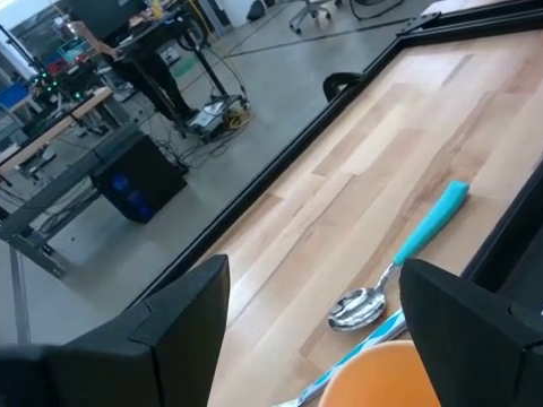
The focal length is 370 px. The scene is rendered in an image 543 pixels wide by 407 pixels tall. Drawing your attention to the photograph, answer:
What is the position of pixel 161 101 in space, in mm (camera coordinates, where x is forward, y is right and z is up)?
(3334, -993, 923)

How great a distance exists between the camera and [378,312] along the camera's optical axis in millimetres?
308

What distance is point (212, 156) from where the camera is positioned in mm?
3119

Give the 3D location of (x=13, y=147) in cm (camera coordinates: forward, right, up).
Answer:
(258.3, -180.0, 39.0)

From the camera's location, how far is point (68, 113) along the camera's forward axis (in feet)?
8.651

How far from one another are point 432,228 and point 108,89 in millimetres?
2926

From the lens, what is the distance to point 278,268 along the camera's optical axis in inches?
16.59

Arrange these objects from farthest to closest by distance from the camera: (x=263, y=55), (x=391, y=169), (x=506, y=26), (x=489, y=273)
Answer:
1. (x=263, y=55)
2. (x=506, y=26)
3. (x=391, y=169)
4. (x=489, y=273)

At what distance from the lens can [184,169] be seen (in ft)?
10.073

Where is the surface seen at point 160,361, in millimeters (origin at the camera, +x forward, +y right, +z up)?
(60, -18, -26)

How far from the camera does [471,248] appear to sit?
0.316 metres

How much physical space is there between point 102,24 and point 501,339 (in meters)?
3.297

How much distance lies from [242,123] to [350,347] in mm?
3140

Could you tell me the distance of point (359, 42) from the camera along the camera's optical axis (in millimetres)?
3336

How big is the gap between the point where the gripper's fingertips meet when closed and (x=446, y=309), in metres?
0.040

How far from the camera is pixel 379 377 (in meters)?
0.201

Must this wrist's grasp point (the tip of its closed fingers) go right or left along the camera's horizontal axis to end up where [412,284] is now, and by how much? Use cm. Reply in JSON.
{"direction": "right", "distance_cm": 2.4}

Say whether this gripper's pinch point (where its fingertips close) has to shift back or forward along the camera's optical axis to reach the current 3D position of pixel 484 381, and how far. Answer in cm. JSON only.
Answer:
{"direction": "back", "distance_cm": 4.3}

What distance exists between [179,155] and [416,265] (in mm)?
3485

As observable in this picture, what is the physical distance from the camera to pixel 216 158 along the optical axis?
304.3 centimetres

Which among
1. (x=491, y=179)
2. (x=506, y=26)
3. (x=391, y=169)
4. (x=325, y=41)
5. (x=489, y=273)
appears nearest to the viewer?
(x=489, y=273)

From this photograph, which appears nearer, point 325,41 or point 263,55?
point 325,41

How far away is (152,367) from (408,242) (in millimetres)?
320

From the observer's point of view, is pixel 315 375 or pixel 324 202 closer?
pixel 315 375

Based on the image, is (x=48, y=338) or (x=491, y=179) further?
(x=48, y=338)

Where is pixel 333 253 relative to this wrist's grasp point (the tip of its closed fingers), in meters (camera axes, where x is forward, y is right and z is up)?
(0.285, 0.054, -0.034)

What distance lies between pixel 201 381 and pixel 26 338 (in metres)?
3.017
